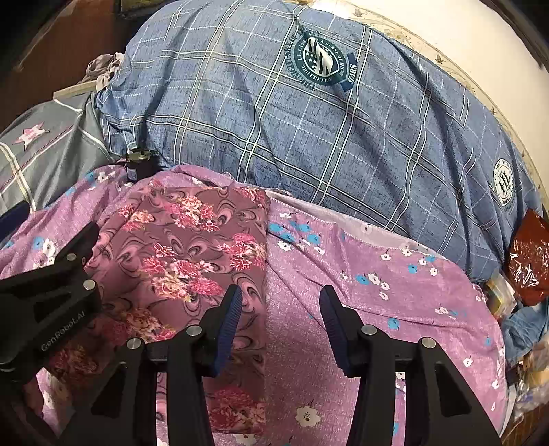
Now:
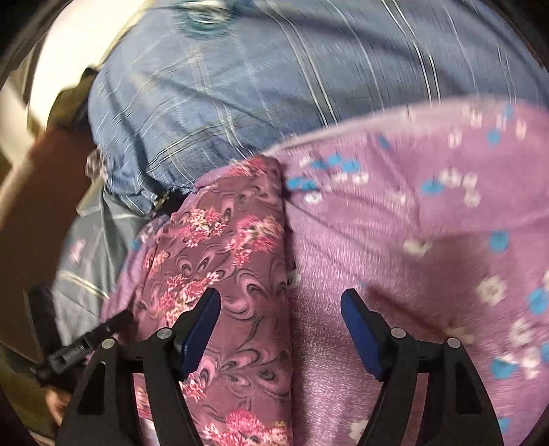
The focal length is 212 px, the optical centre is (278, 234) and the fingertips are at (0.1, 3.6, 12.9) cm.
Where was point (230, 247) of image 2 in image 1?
[222, 249]
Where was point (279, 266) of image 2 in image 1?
[265, 283]
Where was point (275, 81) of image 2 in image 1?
[308, 148]
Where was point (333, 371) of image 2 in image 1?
[286, 368]
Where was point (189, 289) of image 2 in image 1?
[181, 265]
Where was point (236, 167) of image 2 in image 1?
[246, 189]
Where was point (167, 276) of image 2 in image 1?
[154, 241]
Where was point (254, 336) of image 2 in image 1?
[249, 326]
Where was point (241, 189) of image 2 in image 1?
[243, 208]
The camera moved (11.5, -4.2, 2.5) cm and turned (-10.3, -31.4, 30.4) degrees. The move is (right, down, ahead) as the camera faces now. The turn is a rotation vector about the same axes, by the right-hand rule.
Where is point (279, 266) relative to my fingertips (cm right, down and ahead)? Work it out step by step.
Match in image 1: (265, 283)
Lens distortion: small
Corrected for the turn = (265, 283) rotated by (10.3, 31.4, -30.4) degrees = (404, 215)
Shift in x = 404 - 279 = 125 px
Pixels from centre = 404 - 278 = 126 px
Depth = (focal length × move right - pixels from centre × move ahead) / shift = (212 × 11.5 - 126 × 2.5) / 125 = (2438 - 315) / 125 = 2123 / 125 = 17.0 cm
Right of the camera = (x - centre x) × depth / focal length = (279 - 278) × 17.0 / 212 = 0.1 cm
Down from the camera = (y - centre y) × depth / focal length = (266 - 234) × 17.0 / 212 = 2.6 cm
From the fingertips = (right, down, depth) - fingertips = (0.1, 2.6, 17.0) - (0.1, 3.6, 12.9) = (0.0, -1.0, 4.1) cm
Is that point where the fingertips would close? no
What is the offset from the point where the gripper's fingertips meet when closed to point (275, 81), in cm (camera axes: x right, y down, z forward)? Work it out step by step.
Match in image 1: (308, 148)
Lens distortion: significant, but it mostly cancels in the depth
Corrected for the turn = (308, 148) rotated by (10.3, 31.4, -30.4) degrees = (373, 36)
Shift in x = 373 - 275 = 98 px
Pixels from centre = 373 - 278 = 95 px
Depth = (focal length × move right - pixels from centre × move ahead) / shift = (212 × 11.5 - 95 × 2.5) / 98 = (2438 - 237.5) / 98 = 2200.5 / 98 = 22.5 cm
Right of the camera ≈ -0.4 cm
Down from the camera ≈ -20.3 cm
From the fingertips = (right, down, depth) - fingertips = (-0.4, -20.3, 22.5) - (0.1, 3.6, 12.9) = (-0.5, -23.9, 9.6) cm
Is that point where the fingertips would close? no
